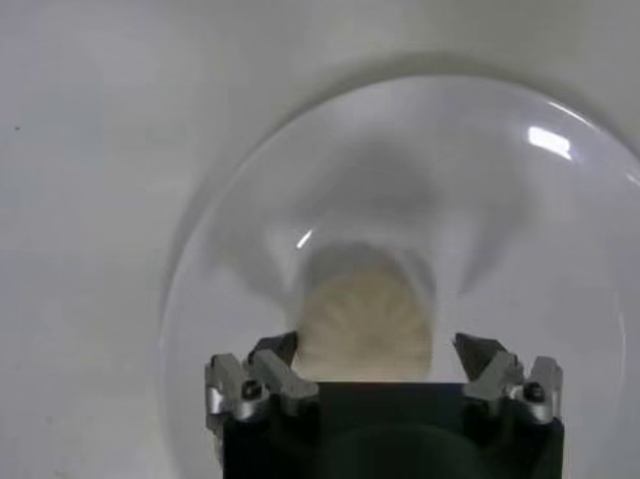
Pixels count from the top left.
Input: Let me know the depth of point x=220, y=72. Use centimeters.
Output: I'd say 25.0 cm.
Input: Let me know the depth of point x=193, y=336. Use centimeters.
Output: I'd say 23.5 cm.
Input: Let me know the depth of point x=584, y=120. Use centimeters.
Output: I'd say 23.0 cm.
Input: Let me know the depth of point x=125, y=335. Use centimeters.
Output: I'd say 25.1 cm.
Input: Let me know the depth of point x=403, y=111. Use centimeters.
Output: I'd say 23.1 cm.
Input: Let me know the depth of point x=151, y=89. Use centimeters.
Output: I'd say 24.9 cm.
